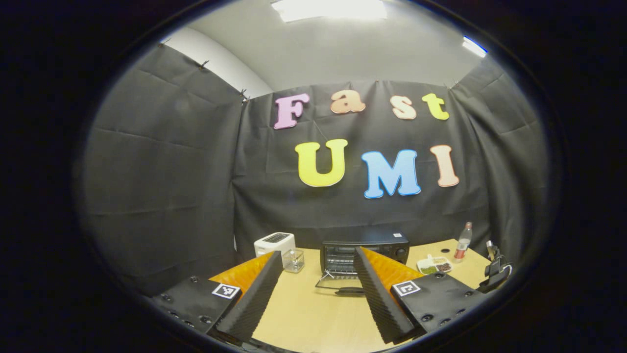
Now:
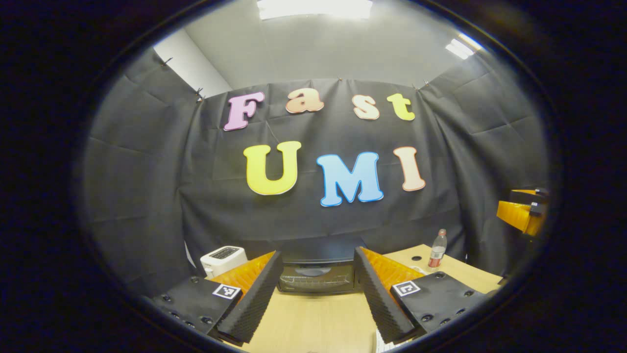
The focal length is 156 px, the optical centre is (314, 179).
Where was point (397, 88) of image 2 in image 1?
[431, 87]
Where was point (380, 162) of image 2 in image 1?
[418, 159]
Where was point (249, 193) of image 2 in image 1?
[300, 185]
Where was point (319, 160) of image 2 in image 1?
[364, 156]
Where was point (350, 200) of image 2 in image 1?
[391, 193]
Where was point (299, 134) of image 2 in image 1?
[344, 133]
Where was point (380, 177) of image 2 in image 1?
[418, 173]
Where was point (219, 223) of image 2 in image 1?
[270, 212]
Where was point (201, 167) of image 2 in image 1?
[253, 162]
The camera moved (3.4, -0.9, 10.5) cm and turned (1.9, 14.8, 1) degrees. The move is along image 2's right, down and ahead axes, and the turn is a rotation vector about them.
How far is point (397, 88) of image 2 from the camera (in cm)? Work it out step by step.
In image 1: (431, 87)
Lens distortion: too large to triangulate
Estimated depth ≈ 106.8 cm
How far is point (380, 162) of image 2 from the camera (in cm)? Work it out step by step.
In image 1: (418, 159)
Lens distortion: too large to triangulate
Estimated depth ≈ 91.6 cm
